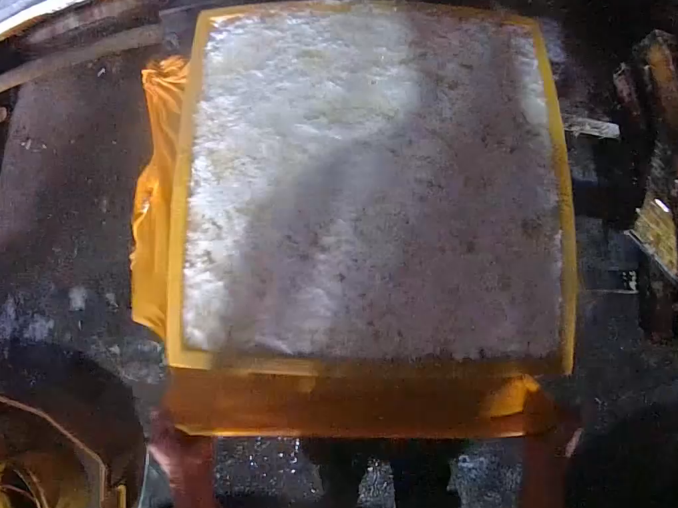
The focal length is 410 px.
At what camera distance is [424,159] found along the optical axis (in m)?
0.533

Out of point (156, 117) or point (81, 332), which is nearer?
point (156, 117)

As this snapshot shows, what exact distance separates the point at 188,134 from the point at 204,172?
66 mm

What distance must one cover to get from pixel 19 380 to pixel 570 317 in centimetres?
163.7

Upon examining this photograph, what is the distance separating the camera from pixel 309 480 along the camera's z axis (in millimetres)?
1040

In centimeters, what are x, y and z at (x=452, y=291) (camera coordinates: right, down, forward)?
(14.6, 4.6, 51.3)

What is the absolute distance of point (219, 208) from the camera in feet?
1.752

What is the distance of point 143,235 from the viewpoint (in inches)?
25.36

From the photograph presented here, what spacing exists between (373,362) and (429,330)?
0.268ft

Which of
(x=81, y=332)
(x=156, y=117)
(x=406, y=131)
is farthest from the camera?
(x=81, y=332)

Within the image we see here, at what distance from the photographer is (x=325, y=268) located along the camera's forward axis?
0.519m

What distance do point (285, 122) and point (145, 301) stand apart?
1.211 feet

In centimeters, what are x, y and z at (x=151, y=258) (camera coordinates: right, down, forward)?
(-31.0, 0.3, 63.7)

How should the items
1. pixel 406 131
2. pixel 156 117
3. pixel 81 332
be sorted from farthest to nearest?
pixel 81 332, pixel 156 117, pixel 406 131

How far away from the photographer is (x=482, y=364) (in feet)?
1.667

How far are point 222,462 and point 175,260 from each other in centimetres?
83.1

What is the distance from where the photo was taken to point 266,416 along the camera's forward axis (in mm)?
559

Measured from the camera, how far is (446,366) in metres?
0.507

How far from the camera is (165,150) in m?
0.644

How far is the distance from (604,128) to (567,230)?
18.15 inches

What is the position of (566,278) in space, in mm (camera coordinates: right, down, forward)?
(319, 27, 512)
